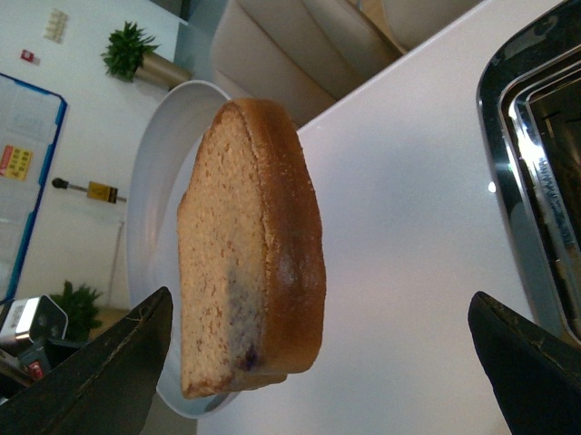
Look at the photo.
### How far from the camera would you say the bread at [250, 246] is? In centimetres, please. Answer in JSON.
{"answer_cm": 10.9}

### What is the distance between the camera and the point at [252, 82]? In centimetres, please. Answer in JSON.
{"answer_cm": 90.5}

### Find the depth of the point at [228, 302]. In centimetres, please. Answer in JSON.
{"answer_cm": 12.5}

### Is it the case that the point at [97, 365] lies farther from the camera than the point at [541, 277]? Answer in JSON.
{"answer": false}

